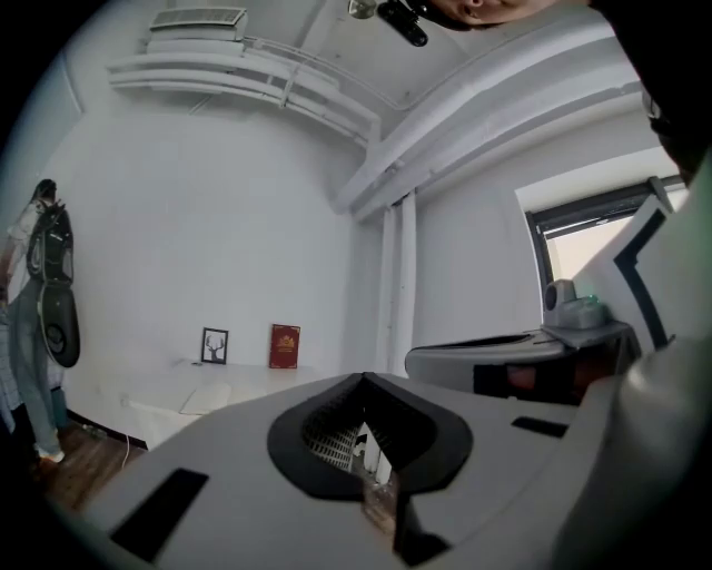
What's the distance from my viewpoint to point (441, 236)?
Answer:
about 38.7 in
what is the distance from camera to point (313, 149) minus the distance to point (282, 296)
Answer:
about 9.8 in
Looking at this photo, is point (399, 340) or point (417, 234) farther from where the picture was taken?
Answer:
point (417, 234)
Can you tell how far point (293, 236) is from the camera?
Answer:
about 43.3 in
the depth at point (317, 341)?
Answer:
about 43.0 in
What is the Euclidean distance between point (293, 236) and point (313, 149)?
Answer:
about 36.4 in
